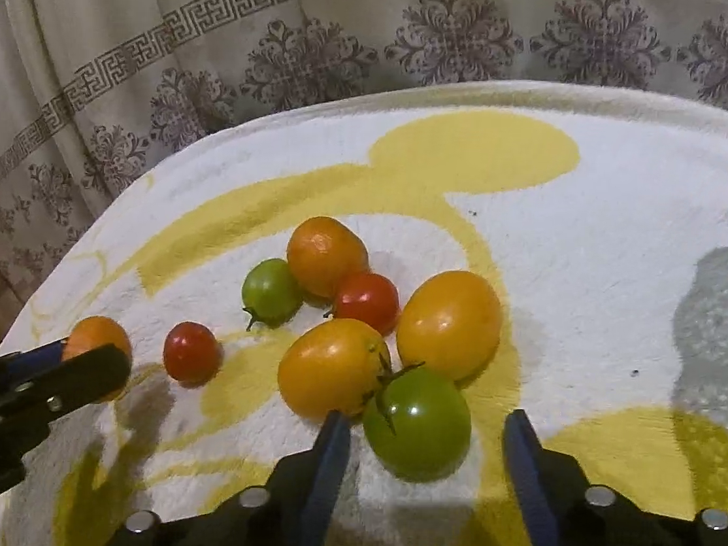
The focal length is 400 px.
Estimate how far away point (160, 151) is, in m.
0.43
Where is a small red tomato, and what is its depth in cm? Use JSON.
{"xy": [366, 301], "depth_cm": 15.7}
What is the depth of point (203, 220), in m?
0.25
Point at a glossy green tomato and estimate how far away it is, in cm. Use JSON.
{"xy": [417, 423], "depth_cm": 11.1}
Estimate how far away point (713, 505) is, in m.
0.10
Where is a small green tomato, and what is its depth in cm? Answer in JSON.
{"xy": [270, 291], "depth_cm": 17.3}
